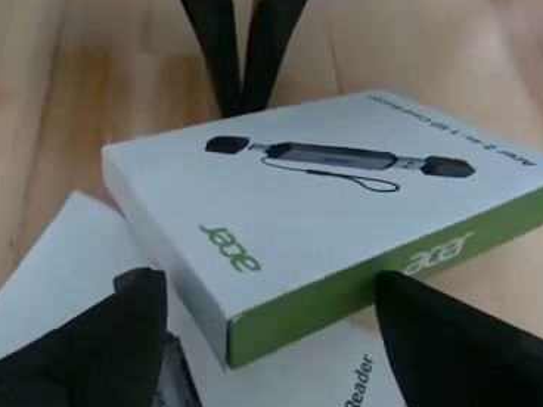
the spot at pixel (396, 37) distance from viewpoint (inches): 9
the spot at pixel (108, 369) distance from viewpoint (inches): 3
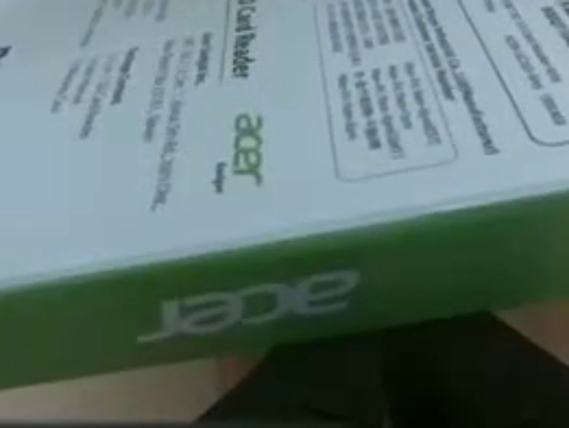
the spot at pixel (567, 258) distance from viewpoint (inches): 3
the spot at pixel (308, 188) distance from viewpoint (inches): 3
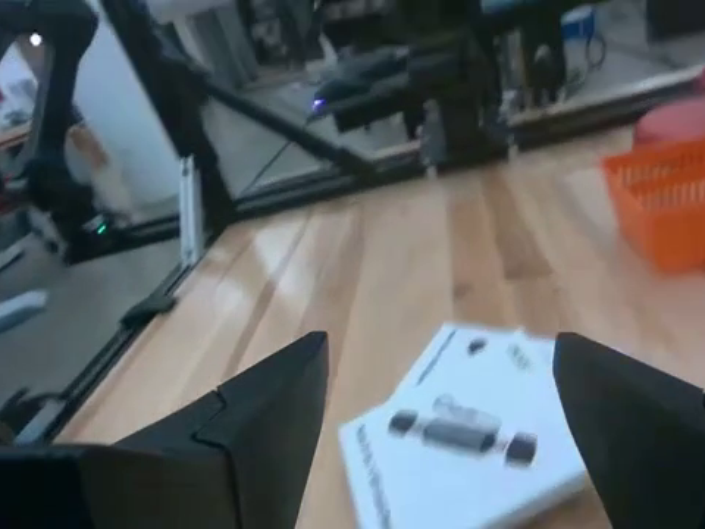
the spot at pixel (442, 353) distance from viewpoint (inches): 12
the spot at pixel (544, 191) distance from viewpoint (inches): 19
